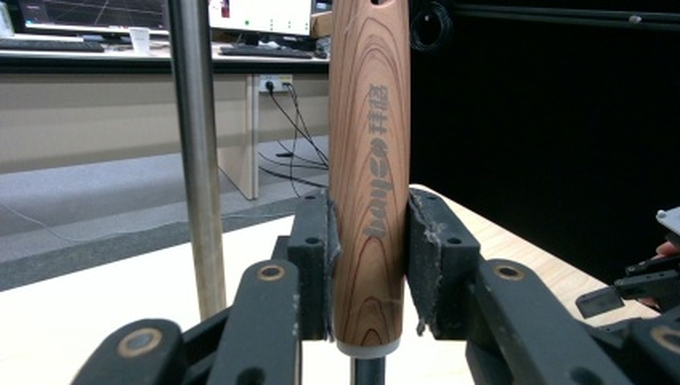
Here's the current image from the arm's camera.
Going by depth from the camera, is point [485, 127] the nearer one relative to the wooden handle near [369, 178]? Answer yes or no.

no

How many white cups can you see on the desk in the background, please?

There is one white cup on the desk.

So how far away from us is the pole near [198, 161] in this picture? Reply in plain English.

The pole near [198, 161] is at a depth of 0.18 metres.

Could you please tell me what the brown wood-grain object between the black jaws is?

It is a handle with a wood-grain look and grey lettering on it.

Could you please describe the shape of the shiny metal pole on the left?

A long, straight cylinder

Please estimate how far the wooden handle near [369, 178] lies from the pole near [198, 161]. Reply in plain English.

Straight-line distance, the wooden handle near [369, 178] to the pole near [198, 161]: 0.12 metres.

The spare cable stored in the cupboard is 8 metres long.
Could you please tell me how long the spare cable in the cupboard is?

The spare cable is 8 metres long.

